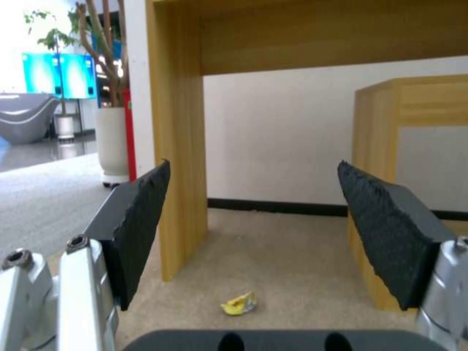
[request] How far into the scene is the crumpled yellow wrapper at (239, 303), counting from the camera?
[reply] ~739 mm.
